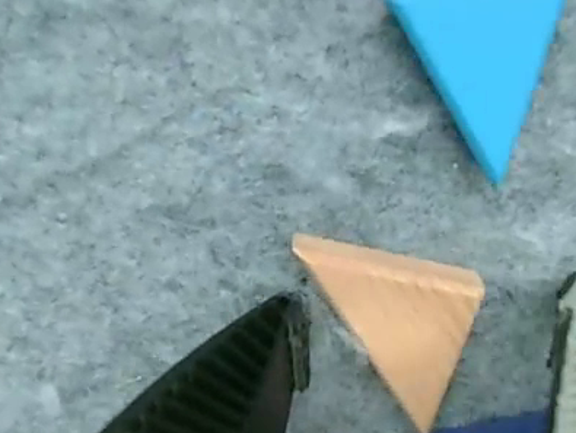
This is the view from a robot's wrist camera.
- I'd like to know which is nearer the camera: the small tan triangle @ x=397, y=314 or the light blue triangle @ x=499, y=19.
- the light blue triangle
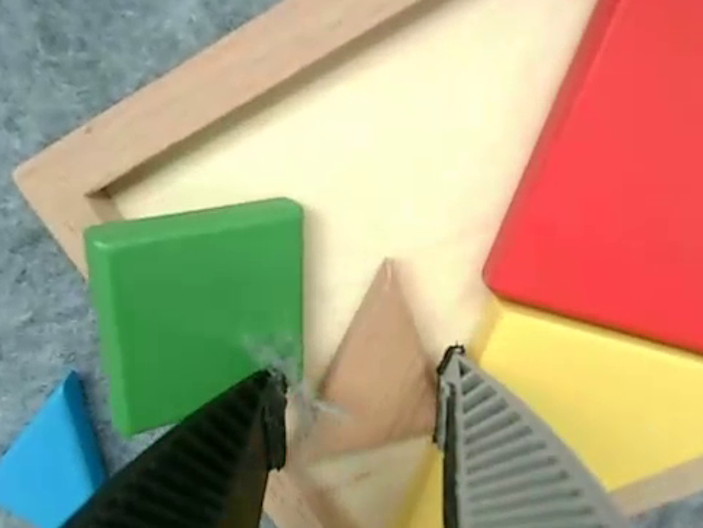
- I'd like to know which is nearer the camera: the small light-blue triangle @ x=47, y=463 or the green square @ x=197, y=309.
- the green square
